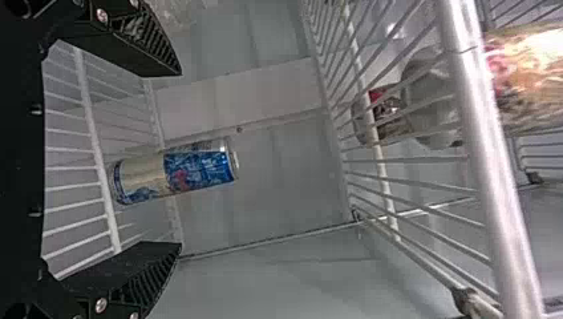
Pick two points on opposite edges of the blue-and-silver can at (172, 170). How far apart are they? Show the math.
True size ≈ 4.7 cm
Endpoints: (168, 150), (177, 192)
Size in the image = √((177 - 168)² + (192 - 150)²) = 43 px
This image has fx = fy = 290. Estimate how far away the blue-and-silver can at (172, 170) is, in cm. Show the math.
Distance = focal length × true size / size in the image = 290 × 4.7 / 43 = 31.7 cm
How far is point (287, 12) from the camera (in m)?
0.481
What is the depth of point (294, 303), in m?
0.238
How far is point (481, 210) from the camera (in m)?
0.130
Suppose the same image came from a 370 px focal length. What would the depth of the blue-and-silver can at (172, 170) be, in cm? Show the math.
Distance = focal length × true size / size in the image = 370 × 4.7 / 43 = 40.4 cm
